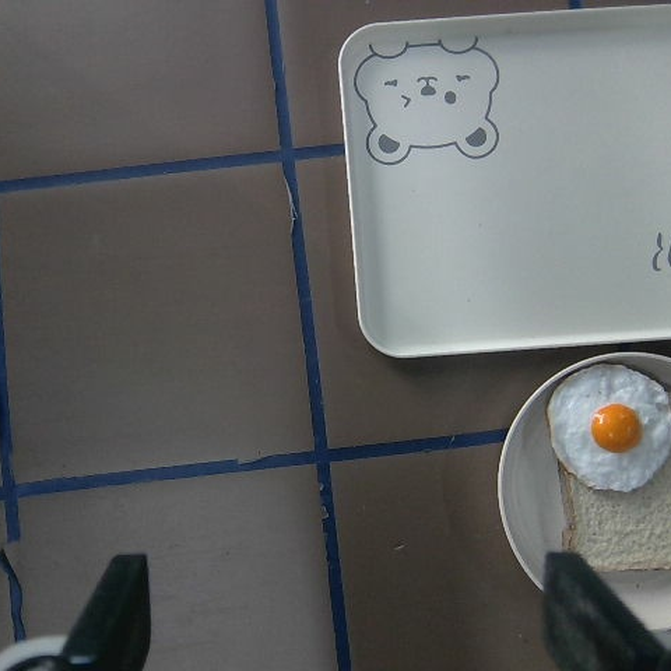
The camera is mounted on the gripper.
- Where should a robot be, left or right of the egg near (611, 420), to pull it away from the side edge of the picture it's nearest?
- Left.
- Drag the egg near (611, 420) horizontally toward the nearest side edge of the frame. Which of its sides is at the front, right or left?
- Right.
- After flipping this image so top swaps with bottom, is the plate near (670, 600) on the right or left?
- Right.
